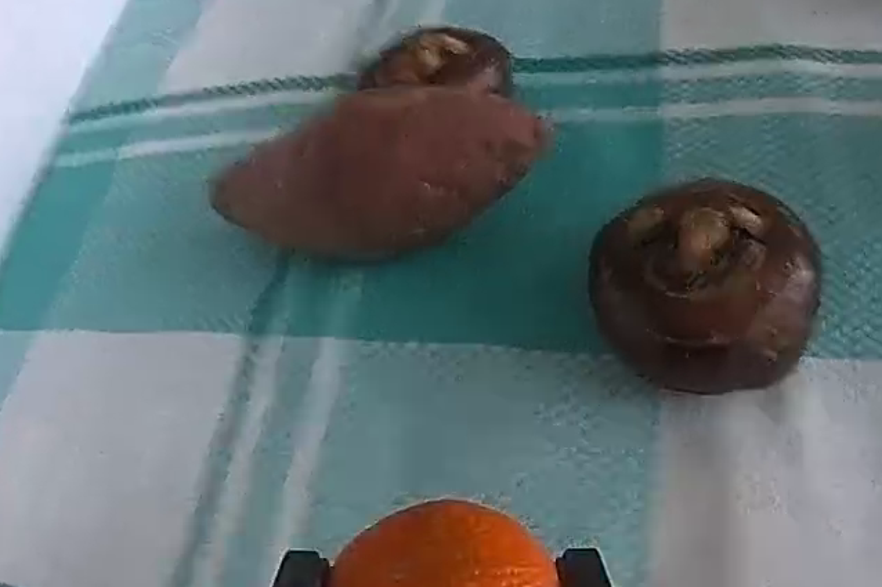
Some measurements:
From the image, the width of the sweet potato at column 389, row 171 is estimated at 4.0 cm.
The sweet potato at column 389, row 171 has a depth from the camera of 18.3 cm.
